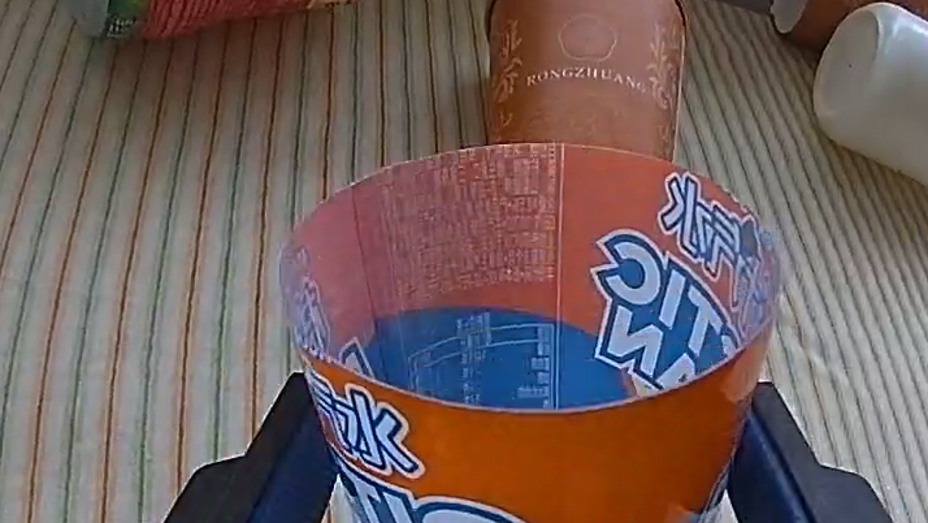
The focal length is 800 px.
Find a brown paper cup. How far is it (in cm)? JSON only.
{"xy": [586, 68], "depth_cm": 23.4}
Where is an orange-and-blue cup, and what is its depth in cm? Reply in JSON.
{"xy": [536, 514], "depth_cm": 8.6}
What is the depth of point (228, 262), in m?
0.215
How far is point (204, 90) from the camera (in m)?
0.249
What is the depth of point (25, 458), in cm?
16.1
